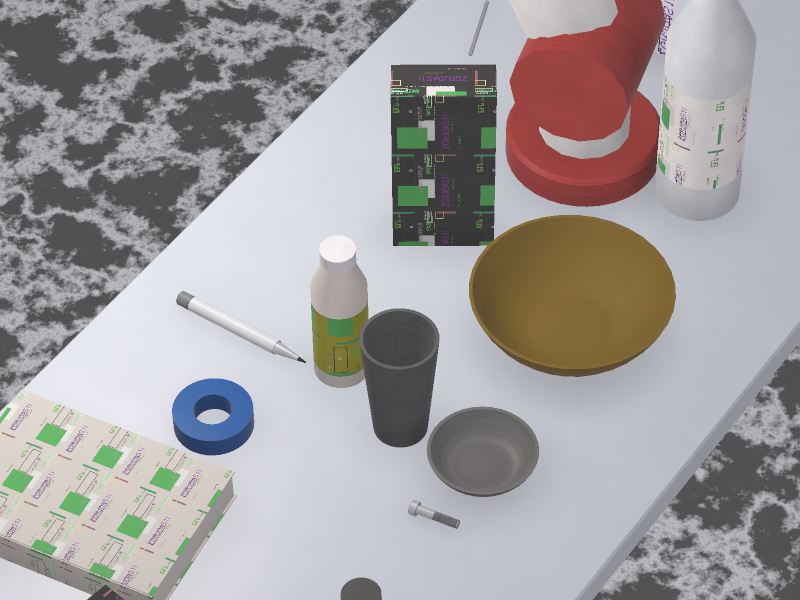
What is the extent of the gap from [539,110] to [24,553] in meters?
0.598

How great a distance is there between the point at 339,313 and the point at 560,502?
0.782 ft

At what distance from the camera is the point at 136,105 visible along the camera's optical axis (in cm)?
361.3

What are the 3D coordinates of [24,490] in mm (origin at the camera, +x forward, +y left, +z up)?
(2414, 304, -154)

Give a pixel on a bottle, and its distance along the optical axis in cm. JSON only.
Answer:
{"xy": [338, 313], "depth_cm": 245.2}

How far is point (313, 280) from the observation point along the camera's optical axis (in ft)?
8.057

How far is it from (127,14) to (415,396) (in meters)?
1.410

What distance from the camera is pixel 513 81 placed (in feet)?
8.477

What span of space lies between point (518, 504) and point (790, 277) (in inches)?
13.67

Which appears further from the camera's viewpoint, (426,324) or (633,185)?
(633,185)

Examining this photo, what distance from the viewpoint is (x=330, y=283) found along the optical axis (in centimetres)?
243.7

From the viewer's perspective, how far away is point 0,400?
3.308 metres

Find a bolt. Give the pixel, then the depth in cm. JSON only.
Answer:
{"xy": [432, 514], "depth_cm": 242.2}

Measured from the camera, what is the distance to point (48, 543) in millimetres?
2378

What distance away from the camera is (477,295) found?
8.317ft

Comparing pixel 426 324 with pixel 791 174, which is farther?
pixel 791 174

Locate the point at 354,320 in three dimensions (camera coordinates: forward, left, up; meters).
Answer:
(2.464, 0.038, -0.017)

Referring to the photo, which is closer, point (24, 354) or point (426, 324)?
point (426, 324)

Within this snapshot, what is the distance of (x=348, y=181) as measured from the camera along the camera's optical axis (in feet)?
8.806
